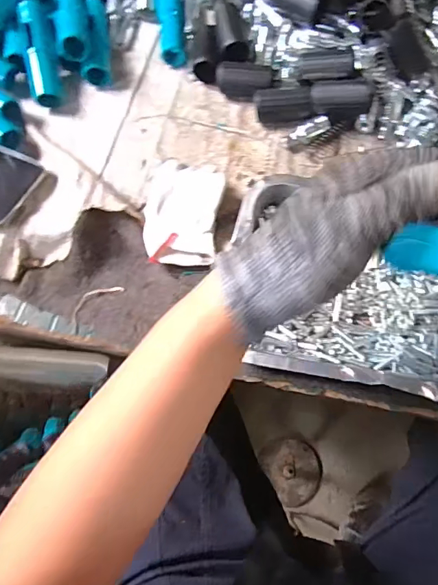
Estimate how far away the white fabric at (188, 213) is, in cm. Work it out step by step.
Opposite edges: (182, 163), (182, 267)
Physical size ~ 10.1 cm
Size in the image = 267 - 163 = 104 px
Focal length ~ 450 px
Depth = focal length * physical size / size in the image = 450 * 10.1 / 104 = 43.7 cm
